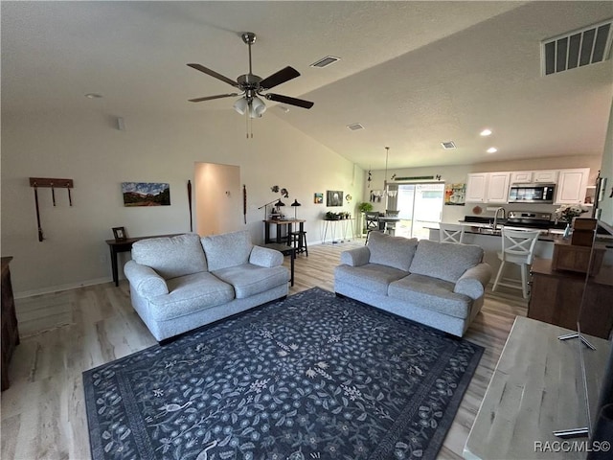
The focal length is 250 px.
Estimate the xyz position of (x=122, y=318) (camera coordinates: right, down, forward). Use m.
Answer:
(-2.21, 1.06, 3.02)

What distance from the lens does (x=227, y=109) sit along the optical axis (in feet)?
17.5

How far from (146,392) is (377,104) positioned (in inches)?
205

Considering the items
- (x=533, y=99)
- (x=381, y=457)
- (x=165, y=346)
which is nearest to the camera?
(x=381, y=457)

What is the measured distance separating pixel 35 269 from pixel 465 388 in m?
5.55

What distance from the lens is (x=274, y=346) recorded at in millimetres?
2469

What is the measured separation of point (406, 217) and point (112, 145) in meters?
8.08

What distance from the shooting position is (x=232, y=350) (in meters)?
2.41

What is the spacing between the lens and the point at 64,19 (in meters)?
1.97

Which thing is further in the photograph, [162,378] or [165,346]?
[165,346]

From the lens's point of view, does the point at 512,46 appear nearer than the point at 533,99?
Yes

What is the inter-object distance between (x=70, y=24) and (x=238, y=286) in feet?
8.88

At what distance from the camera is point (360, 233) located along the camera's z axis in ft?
32.2

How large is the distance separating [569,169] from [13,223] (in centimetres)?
992

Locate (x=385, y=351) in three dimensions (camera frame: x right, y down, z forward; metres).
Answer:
(0.76, 1.17, 2.42)

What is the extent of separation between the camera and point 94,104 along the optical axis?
3.72m

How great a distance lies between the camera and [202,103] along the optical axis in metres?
4.42

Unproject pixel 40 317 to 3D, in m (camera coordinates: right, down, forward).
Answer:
(-3.18, 1.05, 3.01)

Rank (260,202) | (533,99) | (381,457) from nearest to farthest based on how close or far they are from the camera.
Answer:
(381,457)
(533,99)
(260,202)

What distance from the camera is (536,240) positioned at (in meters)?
3.66

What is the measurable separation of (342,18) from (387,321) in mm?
3226

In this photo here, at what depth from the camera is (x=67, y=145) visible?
3.76 m

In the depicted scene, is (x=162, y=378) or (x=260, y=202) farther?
(x=260, y=202)
